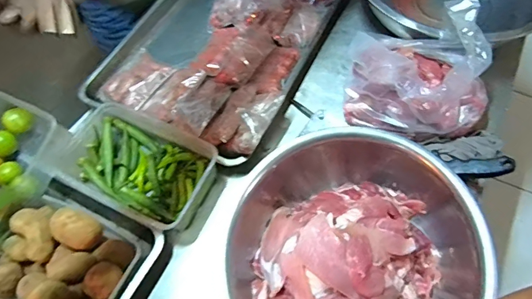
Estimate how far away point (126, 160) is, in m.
0.72
